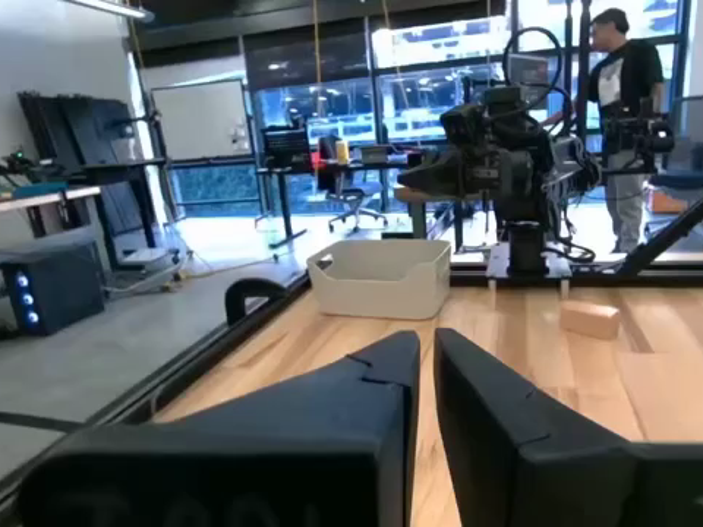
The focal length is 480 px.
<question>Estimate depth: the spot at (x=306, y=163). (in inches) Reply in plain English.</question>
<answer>The distance between the lens and the spot at (x=306, y=163) is 167.9in.</answer>
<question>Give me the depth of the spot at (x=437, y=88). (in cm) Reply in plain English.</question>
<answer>The spot at (x=437, y=88) appears at a camera distance of 410.9cm.</answer>
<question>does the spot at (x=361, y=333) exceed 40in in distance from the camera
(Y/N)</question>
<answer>N</answer>
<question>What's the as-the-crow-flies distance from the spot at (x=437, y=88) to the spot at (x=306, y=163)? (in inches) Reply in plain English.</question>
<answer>From the spot at (x=437, y=88) to the spot at (x=306, y=163) it is 51.8in.</answer>
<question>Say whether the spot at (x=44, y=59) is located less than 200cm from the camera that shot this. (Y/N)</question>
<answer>N</answer>
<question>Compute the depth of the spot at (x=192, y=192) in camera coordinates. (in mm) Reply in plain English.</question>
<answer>The range from the camera to the spot at (x=192, y=192) is 4909mm.</answer>
